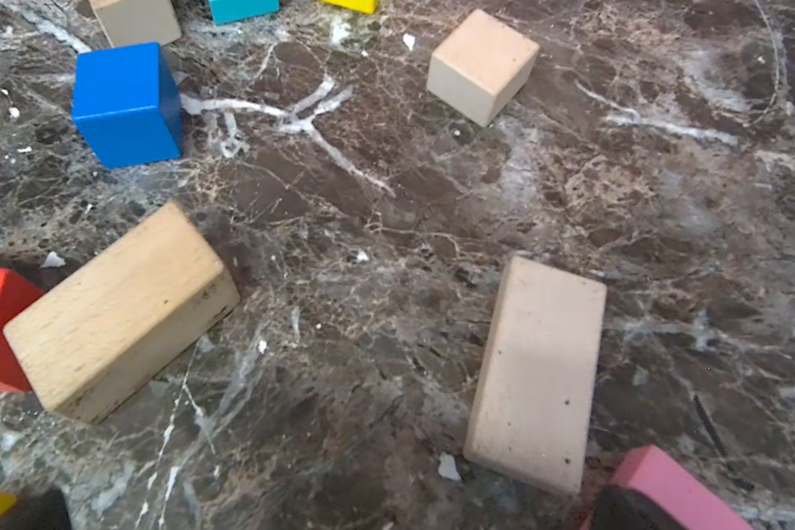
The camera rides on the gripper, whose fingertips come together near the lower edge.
(1) Is the gripper going to be short of the pink block located at (692,503) even after moving 2cm in the direction it points? Return a boolean.
Solution: True
(2) Is the pink block located at (692,503) sitting left or right of the fingertips?
Solution: Right
